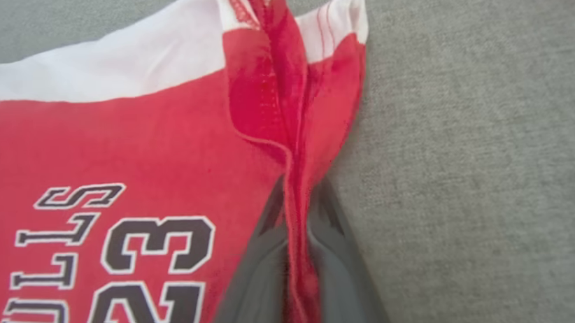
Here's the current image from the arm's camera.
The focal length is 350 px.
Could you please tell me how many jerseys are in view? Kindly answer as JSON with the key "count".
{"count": 1}
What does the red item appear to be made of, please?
Fabric.
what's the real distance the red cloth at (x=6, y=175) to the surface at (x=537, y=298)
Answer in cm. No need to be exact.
17
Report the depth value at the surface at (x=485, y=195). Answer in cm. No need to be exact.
9
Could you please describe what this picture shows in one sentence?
A red and white Bulls jersey with the number 23 lies on a grey surface, with part of it bunched up at the dark gripper.
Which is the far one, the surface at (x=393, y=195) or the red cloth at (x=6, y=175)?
red cloth at (x=6, y=175)
